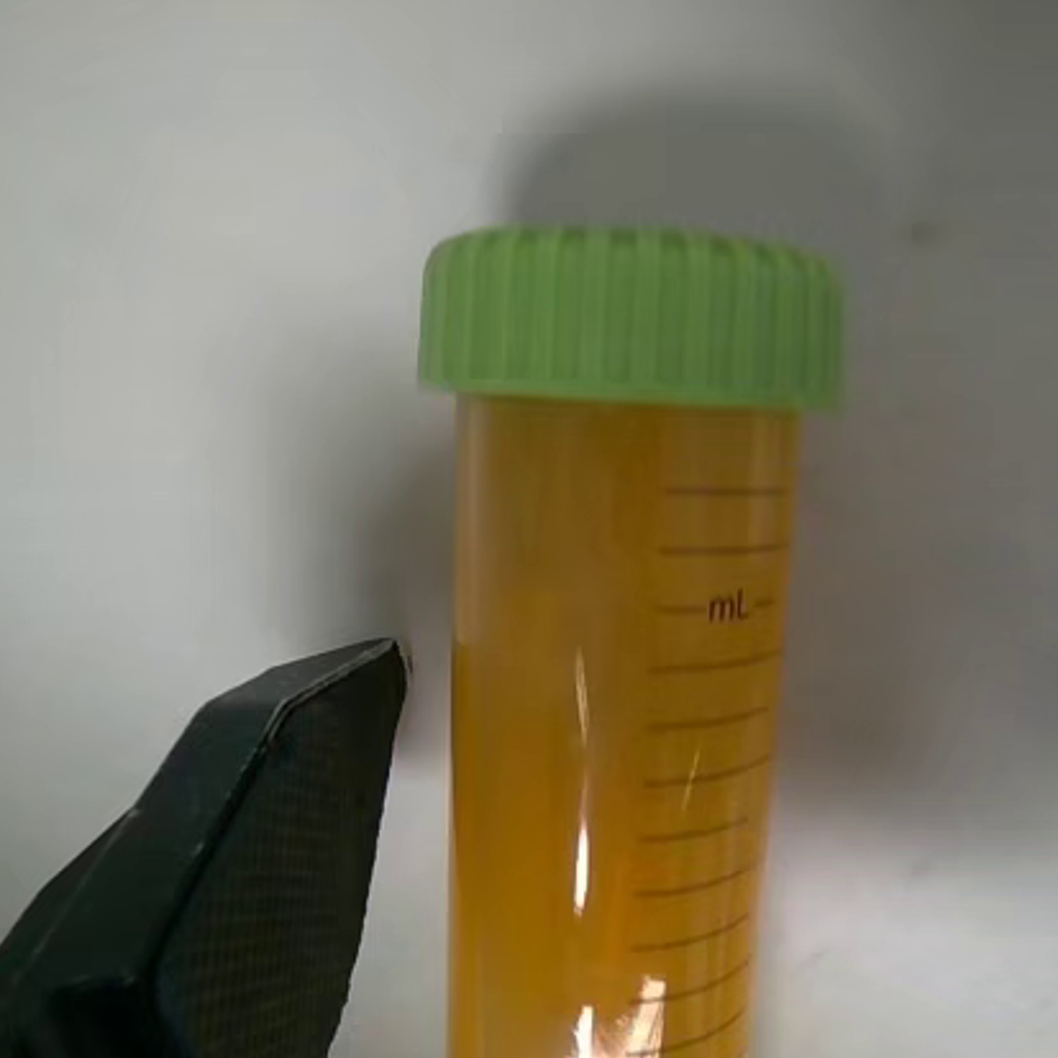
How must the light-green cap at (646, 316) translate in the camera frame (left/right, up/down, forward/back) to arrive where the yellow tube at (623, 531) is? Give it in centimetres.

left by 0.2, down by 1.5 and forward by 0.6

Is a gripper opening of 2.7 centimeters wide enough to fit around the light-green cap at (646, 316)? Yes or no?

Yes.

